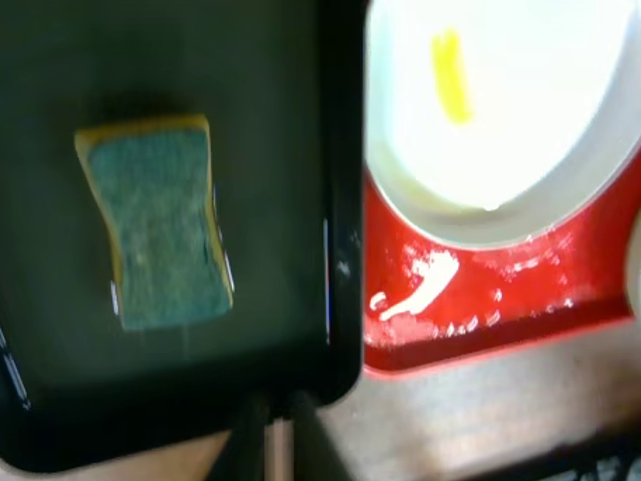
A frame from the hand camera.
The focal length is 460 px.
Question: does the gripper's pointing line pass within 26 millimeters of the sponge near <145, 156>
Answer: Nope

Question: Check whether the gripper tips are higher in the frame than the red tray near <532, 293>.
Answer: Nope

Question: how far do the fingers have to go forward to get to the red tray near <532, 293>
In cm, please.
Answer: 20.2 centimeters

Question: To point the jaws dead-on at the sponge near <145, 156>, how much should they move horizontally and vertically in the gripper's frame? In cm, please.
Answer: Left 5.6 centimeters and up 2.5 centimeters

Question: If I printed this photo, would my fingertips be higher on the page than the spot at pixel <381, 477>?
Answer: Yep

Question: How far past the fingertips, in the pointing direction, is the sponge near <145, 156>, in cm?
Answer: 11.7 centimeters

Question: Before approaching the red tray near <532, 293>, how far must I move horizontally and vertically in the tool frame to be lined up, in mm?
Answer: Right 174 millimeters and down 91 millimeters

